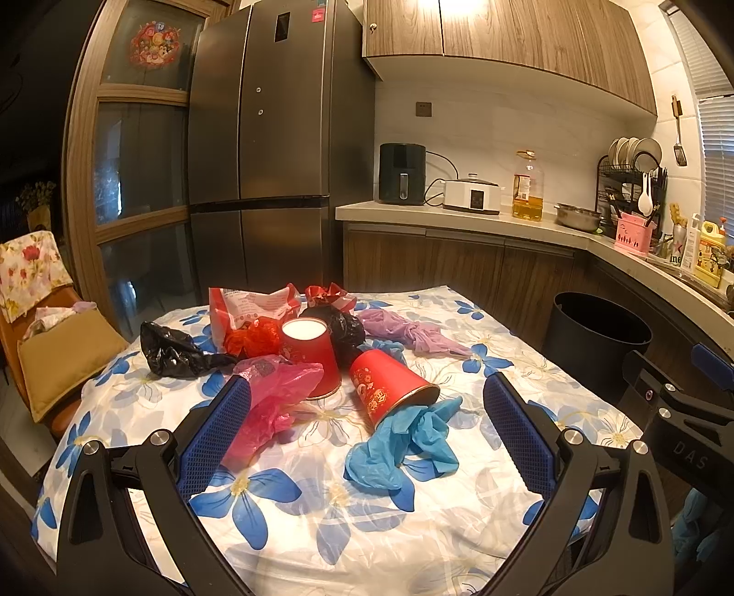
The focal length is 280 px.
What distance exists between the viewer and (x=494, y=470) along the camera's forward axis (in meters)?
0.23

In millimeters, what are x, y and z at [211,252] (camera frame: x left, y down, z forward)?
(712, -220, 1160)

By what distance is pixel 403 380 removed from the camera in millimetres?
279

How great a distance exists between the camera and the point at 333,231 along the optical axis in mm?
1071

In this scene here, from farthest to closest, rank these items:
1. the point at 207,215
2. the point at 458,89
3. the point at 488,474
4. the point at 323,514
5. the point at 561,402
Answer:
the point at 458,89 → the point at 207,215 → the point at 561,402 → the point at 488,474 → the point at 323,514

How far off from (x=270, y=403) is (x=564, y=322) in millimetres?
450

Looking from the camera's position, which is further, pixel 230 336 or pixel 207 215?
pixel 207 215

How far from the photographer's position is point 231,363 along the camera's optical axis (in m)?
0.35

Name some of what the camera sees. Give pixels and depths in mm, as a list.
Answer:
- table [458, 528]: 178 mm
- upturned red cup [309, 356]: 300 mm
- red-and-white wrapper [242, 307]: 396 mm
- pink plastic bag [270, 402]: 246 mm
- purple bag [408, 338]: 416 mm
- crumpled blue glove [404, 449]: 250 mm

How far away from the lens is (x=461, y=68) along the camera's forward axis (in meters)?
0.97

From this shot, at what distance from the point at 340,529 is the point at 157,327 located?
32.5cm

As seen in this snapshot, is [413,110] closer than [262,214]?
No

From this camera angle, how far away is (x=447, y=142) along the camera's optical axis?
4.346ft

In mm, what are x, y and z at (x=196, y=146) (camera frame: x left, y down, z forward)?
(762, -691, 975)

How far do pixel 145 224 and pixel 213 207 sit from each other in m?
0.33

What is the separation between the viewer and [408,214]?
988mm

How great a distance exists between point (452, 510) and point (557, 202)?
64.33 inches

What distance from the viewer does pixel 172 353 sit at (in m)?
0.31
